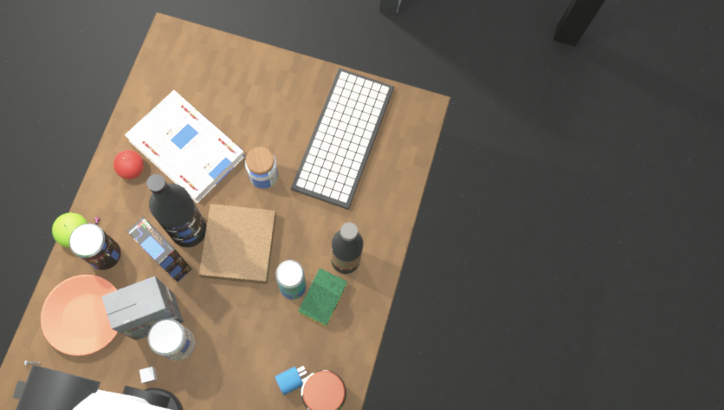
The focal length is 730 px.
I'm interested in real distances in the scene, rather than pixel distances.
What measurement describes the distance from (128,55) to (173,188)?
1261mm

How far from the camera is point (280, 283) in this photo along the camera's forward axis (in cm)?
134.9

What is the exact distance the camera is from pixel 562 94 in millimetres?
2418

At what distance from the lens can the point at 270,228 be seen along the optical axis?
1.482 metres

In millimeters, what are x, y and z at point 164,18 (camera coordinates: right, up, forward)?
(-448, 421, 1646)

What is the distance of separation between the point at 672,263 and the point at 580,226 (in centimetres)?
30.3

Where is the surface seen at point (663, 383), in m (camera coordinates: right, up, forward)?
(0.893, -0.528, 2.153)

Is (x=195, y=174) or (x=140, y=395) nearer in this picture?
(x=140, y=395)

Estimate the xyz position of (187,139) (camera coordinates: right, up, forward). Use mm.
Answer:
(-366, 138, 1528)

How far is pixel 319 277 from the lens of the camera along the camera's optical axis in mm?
1461

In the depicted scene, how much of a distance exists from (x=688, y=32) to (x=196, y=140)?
183.4 cm

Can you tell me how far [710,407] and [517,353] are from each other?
0.585 metres

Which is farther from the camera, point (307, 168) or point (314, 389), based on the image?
point (307, 168)

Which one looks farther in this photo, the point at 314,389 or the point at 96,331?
the point at 96,331

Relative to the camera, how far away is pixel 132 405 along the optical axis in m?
0.889

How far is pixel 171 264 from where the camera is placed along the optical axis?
4.471 feet

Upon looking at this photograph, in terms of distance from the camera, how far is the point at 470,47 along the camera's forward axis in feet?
8.052

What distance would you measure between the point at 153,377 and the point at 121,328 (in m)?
0.148

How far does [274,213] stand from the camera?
1.492 m

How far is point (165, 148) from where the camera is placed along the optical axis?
1.519 metres

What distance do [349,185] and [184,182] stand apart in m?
0.340
